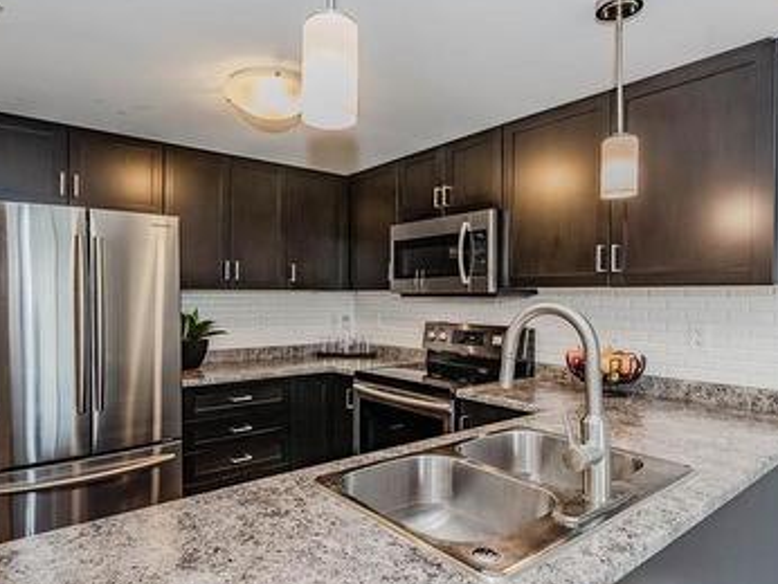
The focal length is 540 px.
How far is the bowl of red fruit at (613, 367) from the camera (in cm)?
244.5
